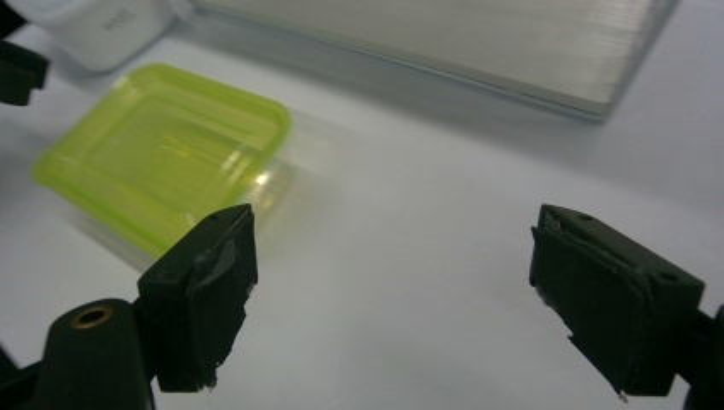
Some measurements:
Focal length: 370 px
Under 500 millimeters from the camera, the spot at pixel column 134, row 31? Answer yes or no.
yes
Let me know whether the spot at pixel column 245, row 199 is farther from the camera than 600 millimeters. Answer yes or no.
no
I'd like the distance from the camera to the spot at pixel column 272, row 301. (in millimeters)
216 millimeters
